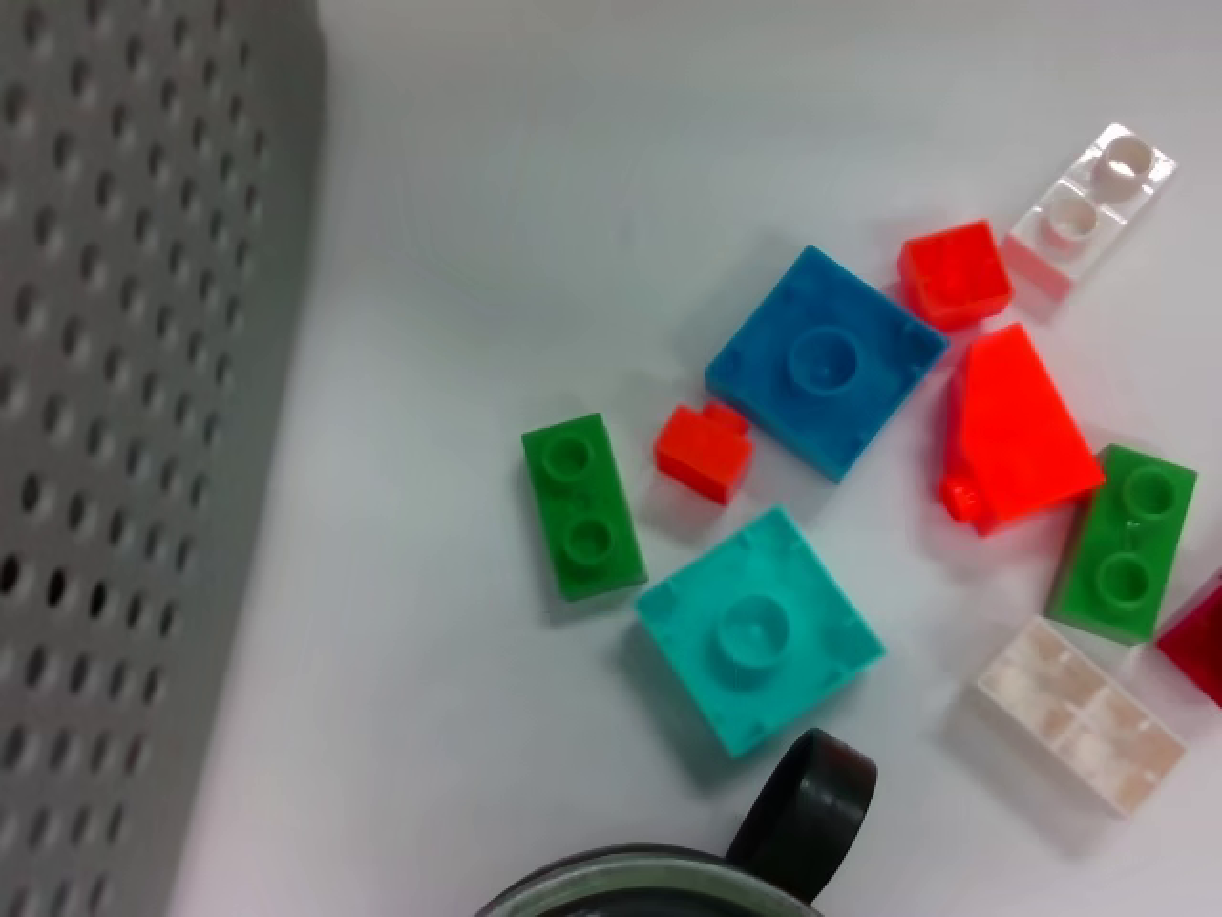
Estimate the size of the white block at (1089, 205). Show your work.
Actual span ≈ 3.1 cm
Endpoints: (1028, 275), (1145, 144)
Span in pixels = √((1145 - 1028)² + (275 - 144)²) = 176 px
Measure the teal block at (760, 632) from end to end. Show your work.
Actual span ≈ 3.1 cm
Endpoints: (708, 553), (810, 707)
Span in pixels = √((810 - 708)² + (707 - 553)²) = 185 px
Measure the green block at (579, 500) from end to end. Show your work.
Actual span ≈ 3.1 cm
Endpoints: (559, 425), (605, 591)
Span in pixels = √((605 - 559)² + (591 - 425)²) = 172 px
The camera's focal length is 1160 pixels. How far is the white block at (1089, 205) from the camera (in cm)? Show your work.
Depth = focal length · actual span / span in pixels = 1160 · 3.1 / 176 = 20.4 cm
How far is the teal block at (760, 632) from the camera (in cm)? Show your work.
Depth = focal length · actual span / span in pixels = 1160 · 3.1 / 185 = 19.4 cm
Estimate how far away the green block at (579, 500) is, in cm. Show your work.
Depth = focal length · actual span / span in pixels = 1160 · 3.1 / 172 = 20.9 cm
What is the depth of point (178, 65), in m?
0.17
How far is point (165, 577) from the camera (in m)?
0.18
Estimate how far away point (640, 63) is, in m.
0.24
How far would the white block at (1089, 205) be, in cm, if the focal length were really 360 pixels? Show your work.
Depth = focal length · actual span / span in pixels = 360 · 3.1 / 176 = 6.3 cm
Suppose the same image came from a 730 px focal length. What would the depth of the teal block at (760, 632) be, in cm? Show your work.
Depth = focal length · actual span / span in pixels = 730 · 3.1 / 185 = 12.2 cm
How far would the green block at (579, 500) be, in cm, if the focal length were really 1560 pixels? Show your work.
Depth = focal length · actual span / span in pixels = 1560 · 3.1 / 172 = 28.1 cm
